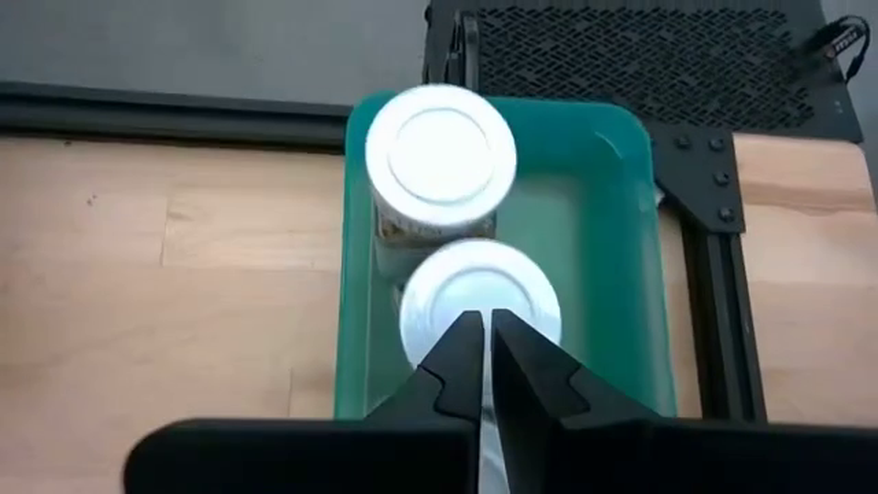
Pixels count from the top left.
Q: Grasp planning: width of the silver lid located at 441,143?
A: 4.3 centimetres
Q: What is the distance between the camera and the white lid located at 476,275?
A: 12.2 centimetres
